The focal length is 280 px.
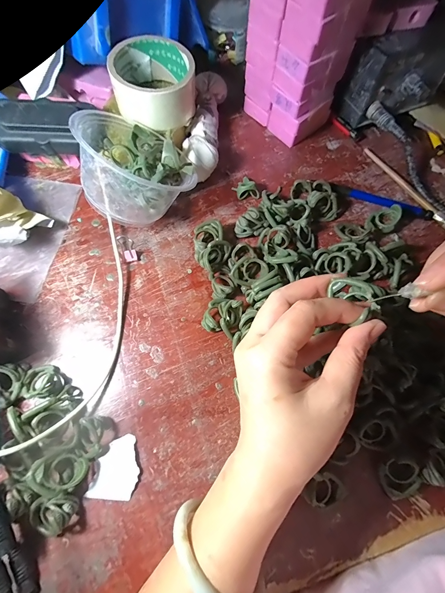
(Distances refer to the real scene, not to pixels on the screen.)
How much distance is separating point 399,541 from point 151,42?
525 mm

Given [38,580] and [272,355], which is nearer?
[272,355]

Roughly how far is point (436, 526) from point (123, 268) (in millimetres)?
362

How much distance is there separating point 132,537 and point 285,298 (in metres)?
0.22

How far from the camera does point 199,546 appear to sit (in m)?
0.17

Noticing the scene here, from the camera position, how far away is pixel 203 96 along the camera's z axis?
354 millimetres

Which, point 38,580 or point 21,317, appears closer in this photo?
point 38,580

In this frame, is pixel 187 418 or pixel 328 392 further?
pixel 187 418

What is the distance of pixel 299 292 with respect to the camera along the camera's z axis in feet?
0.65

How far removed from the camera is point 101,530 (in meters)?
0.22

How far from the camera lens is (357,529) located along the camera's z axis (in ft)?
0.75

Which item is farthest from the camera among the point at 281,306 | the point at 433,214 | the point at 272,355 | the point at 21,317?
the point at 433,214

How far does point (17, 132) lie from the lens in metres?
0.29

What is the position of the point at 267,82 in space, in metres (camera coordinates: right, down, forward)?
(0.052, -0.250, 0.328)

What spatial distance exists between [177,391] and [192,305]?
0.08m

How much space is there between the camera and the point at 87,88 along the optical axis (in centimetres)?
34.4

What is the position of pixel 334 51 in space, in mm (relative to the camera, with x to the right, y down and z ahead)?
(112, -244, 280)

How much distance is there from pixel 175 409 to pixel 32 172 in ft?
1.08

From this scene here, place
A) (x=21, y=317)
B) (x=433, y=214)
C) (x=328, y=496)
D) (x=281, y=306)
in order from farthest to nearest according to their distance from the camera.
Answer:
1. (x=433, y=214)
2. (x=21, y=317)
3. (x=328, y=496)
4. (x=281, y=306)

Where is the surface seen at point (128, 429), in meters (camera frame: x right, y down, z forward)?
(-0.083, 0.118, 0.249)

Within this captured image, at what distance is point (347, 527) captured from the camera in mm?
229

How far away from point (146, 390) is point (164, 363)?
0.03 meters

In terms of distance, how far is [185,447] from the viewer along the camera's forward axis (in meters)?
0.25
